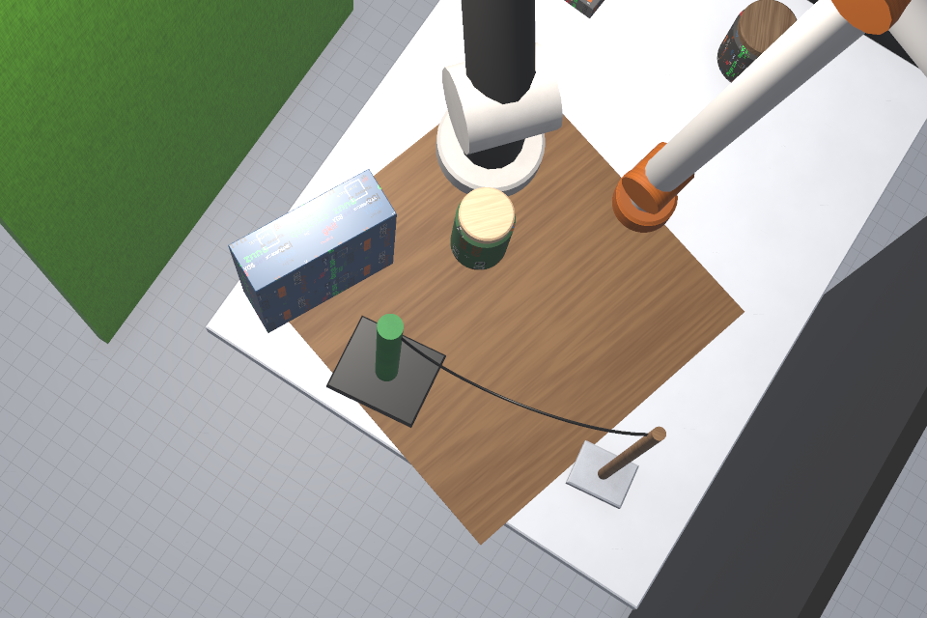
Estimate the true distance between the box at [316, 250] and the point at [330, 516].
About 1.08 m apart.
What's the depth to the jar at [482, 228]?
I'd say 1.52 m.
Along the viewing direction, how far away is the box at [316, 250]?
Roughly 1.42 m from the viewpoint.
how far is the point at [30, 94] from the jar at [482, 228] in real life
About 0.55 m, straight-line.
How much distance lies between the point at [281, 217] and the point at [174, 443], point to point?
~1.09 m
